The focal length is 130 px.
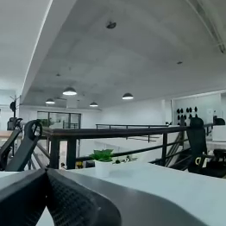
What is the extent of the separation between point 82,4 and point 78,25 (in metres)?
0.644

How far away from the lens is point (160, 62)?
5.268 m

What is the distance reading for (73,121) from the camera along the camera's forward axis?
5.917 m

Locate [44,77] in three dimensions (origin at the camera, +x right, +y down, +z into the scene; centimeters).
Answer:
(-279.2, -155.3, 485.4)

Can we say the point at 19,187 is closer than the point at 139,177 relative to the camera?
Yes

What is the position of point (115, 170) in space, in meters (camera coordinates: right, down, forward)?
(0.032, 0.377, 0.880)

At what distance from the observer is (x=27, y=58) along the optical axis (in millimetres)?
3689

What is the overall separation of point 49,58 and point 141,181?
4.567 meters

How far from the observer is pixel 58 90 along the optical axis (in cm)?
553.7

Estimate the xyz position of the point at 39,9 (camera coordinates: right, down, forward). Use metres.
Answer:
(-1.376, -2.330, 2.064)

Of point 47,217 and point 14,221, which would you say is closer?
point 14,221

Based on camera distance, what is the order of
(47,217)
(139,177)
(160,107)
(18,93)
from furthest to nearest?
1. (160,107)
2. (18,93)
3. (139,177)
4. (47,217)

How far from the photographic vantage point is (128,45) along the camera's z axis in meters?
4.061

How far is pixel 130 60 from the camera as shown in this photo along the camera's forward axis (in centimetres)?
495.8

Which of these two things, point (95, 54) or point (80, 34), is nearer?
point (80, 34)

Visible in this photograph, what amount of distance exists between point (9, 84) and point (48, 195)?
5.212 meters

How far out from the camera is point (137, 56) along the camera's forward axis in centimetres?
476.5

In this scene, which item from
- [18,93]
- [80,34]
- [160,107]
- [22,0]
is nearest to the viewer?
[22,0]

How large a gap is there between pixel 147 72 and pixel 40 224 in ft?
20.420

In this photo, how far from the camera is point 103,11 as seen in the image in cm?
261.2

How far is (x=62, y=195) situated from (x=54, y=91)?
19.786 feet

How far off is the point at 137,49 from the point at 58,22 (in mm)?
3661

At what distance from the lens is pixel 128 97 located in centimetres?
605.1
